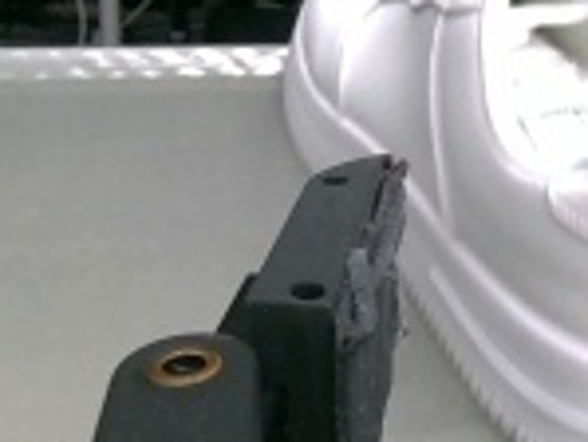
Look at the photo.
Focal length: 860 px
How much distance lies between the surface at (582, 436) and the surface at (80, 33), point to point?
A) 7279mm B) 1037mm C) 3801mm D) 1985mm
D)
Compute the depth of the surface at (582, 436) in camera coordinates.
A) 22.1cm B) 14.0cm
A)
